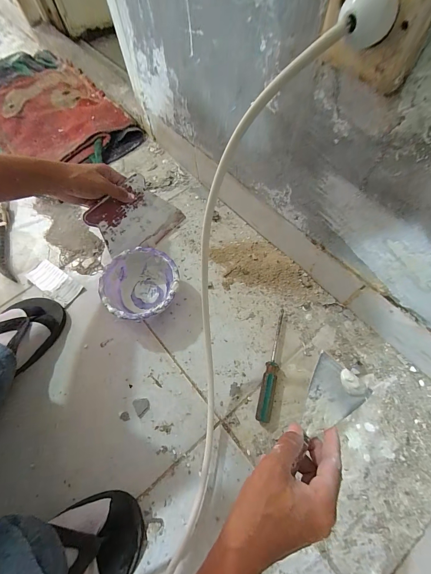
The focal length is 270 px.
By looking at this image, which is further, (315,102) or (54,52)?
(54,52)

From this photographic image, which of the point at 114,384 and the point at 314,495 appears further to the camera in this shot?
the point at 114,384

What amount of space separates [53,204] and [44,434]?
1.486 ft

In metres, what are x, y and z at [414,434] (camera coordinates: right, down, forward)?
(0.284, 0.210, 0.386)

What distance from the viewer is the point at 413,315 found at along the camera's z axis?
362 millimetres

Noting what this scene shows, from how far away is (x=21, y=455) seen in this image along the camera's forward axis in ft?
1.295

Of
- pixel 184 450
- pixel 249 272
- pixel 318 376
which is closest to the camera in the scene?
pixel 318 376

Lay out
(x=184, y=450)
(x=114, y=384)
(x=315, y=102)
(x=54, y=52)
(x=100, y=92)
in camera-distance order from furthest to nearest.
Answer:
(x=54, y=52)
(x=100, y=92)
(x=114, y=384)
(x=184, y=450)
(x=315, y=102)

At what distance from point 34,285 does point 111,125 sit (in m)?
0.417

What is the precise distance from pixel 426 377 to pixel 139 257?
0.504 meters

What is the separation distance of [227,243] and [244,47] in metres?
0.296

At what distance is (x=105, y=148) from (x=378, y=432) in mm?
773

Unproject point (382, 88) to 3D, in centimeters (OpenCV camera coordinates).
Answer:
(13.4, -15.8, 21.6)

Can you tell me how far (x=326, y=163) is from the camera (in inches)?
12.24

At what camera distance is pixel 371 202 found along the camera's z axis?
295 mm

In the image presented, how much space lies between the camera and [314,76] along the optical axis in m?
0.256

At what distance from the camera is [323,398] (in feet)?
1.033

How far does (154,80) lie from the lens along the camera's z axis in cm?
49.5

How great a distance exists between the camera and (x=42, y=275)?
0.516 metres

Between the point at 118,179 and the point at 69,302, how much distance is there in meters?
0.240

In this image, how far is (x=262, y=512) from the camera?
23.0cm

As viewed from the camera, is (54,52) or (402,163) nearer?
(402,163)

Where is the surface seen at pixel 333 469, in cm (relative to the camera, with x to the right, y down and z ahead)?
(11.5, 17.7, 26.2)
